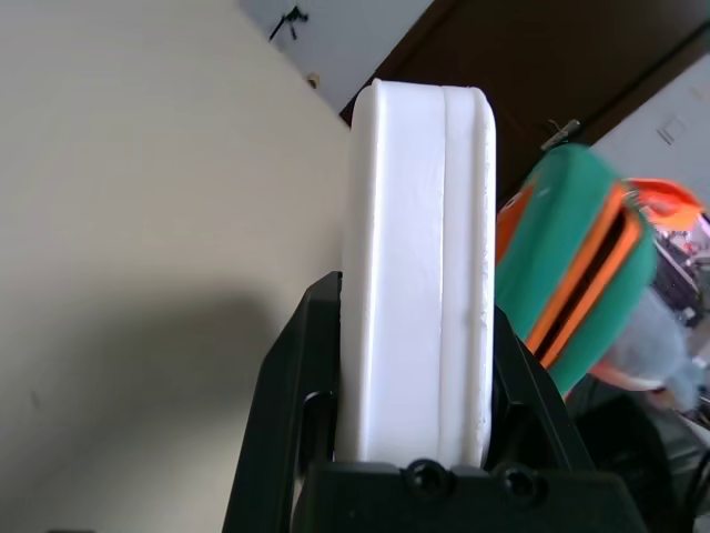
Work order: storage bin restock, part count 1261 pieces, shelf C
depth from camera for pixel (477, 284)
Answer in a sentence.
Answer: It's roughly 81 millimetres from the lens.
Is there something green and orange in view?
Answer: Yes, there is a green item with orange stripes on the right.
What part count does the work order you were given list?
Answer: The work order lists 1261 pieces.
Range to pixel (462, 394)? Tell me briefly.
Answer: About 78 millimetres.
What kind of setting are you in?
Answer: It looks like an indoor room with a plain pale surface on the left and clutter on the right.
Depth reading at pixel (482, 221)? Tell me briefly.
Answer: Depth: 82 millimetres.
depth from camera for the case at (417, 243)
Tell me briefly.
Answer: Roughly 81 millimetres from the viewpoint.
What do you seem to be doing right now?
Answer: I seem to be holding a white object with rounded edges between my gripper's fingers.
